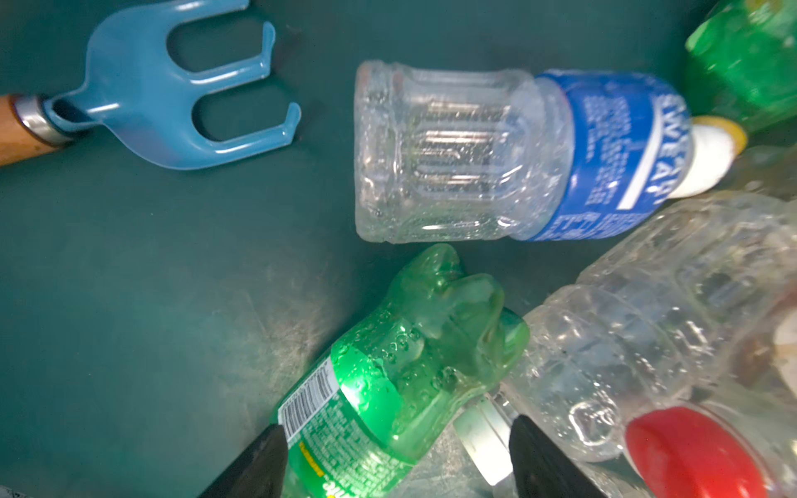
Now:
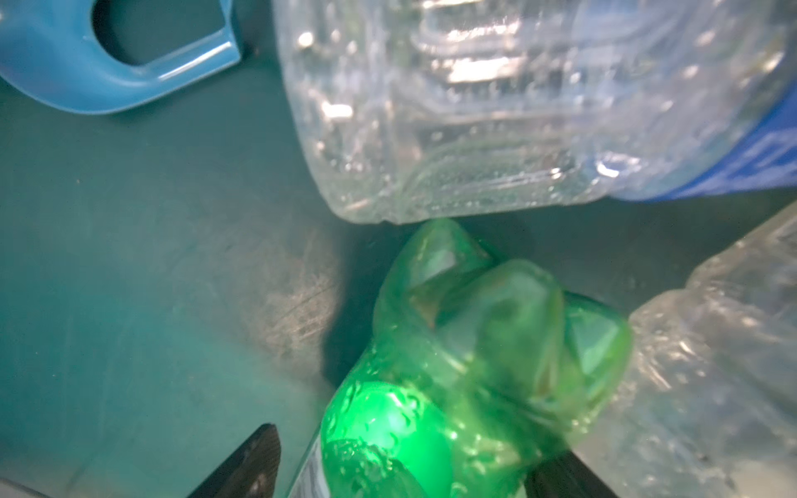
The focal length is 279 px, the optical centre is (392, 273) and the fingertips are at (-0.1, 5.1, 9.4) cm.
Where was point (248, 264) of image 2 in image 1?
[279, 277]
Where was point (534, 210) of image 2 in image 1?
[470, 241]
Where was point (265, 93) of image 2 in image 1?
[304, 165]
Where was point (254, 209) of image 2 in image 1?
[287, 240]
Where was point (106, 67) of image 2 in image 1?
[196, 141]
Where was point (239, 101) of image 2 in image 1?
[285, 168]
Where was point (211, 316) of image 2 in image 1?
[244, 317]
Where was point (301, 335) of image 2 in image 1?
[315, 333]
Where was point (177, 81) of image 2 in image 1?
[243, 153]
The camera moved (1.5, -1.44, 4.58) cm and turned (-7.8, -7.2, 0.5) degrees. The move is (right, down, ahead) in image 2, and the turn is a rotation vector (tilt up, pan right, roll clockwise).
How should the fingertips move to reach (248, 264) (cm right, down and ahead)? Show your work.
In image 1: (279, 277)
Lens distortion: small
Without the rotation = (279, 277) rotated by (7.8, 7.2, -0.5) degrees = (317, 240)
Shift in x = 317 - 248 = 69 px
Pixels from centre = 317 - 392 = -75 px
Depth = (focal length * move right - pixels from centre * move ahead) / shift = (279 * 1.5 - (-75) * 4.58) / 69 = (418.5 - (-343.5)) / 69 = 762 / 69 = 11.0 cm
Right of the camera = (x - centre x) * depth / focal length = (248 - 392) * 11.0 / 279 = -5.7 cm
Down from the camera = (y - centre y) * depth / focal length = (264 - 273) * 11.0 / 279 = -0.4 cm
Offset = (right, down, depth) - fingertips = (-5.7, -0.4, 11.0) - (-0.1, 5.1, 9.4) = (-5.6, -5.5, 1.6) cm
Between the fingers? no
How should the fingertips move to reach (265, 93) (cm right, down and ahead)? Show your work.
In image 1: (304, 165)
Lens distortion: small
Without the rotation = (304, 165) rotated by (7.8, 7.2, -0.5) degrees = (336, 124)
Shift in x = 336 - 265 = 71 px
Pixels from centre = 336 - 392 = -56 px
Depth = (focal length * move right - pixels from centre * move ahead) / shift = (279 * 1.5 - (-56) * 4.58) / 71 = (418.5 - (-256.48)) / 71 = 674.98 / 71 = 9.5 cm
Right of the camera ~ -4.3 cm
Down from the camera ~ -5.8 cm
Offset = (right, down, depth) - fingertips = (-4.3, -5.8, 9.5) - (-0.1, 5.1, 9.4) = (-4.2, -10.9, 0.1) cm
Between the fingers? no
